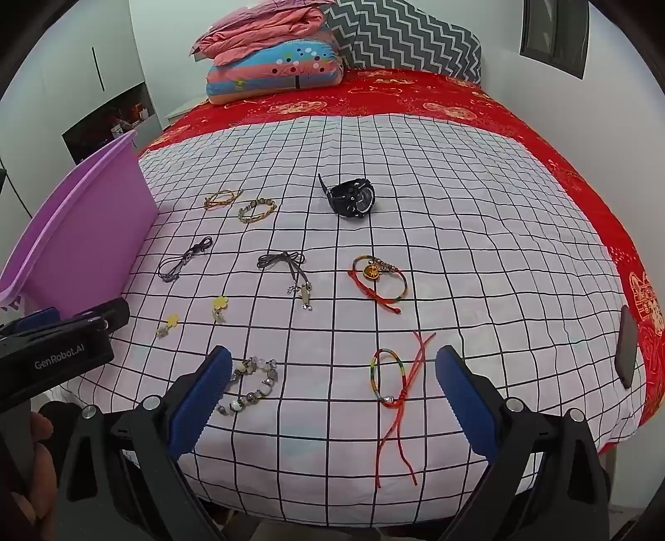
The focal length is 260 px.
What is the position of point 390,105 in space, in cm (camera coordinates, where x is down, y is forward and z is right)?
(-64.7, 74.5, 20.4)

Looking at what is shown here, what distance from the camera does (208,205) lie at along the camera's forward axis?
1.364ft

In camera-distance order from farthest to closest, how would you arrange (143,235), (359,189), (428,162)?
(428,162)
(143,235)
(359,189)

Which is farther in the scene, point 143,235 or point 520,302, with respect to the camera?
point 143,235

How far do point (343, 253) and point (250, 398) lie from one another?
207 mm

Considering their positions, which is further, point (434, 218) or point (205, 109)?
point (205, 109)

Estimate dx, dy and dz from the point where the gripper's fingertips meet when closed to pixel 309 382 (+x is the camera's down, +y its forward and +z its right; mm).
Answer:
(61, 111, -25)

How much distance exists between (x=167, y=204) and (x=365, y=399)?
20.09 inches

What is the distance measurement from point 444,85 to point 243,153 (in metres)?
1.27

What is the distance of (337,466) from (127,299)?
0.38m

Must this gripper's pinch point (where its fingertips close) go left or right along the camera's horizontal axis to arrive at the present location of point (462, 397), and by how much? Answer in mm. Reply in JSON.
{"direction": "right", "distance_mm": 48}

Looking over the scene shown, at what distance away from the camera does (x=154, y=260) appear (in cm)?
34.6

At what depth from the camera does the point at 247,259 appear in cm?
33.8

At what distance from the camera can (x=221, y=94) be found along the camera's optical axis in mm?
872

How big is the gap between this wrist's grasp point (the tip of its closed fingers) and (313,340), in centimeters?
14.0

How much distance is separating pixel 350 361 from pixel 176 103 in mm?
2584

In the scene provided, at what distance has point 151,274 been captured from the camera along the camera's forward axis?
33.0cm

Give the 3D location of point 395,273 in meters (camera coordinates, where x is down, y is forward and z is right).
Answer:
(-0.013, 0.308, 0.076)

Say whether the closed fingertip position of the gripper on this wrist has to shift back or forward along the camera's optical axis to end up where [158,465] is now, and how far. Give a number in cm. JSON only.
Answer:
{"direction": "back", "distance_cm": 8.9}

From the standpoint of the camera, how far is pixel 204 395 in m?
0.08

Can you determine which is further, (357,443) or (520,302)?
(520,302)

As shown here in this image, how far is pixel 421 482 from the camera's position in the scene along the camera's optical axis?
177mm

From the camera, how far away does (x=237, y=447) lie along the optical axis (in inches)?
7.94

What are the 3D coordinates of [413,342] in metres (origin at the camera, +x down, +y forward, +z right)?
(0.062, 0.259, 0.084)

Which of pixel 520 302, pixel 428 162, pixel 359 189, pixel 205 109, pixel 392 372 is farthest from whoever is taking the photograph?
pixel 205 109

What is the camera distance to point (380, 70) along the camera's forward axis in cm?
120.3

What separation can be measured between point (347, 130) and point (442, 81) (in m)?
1.17
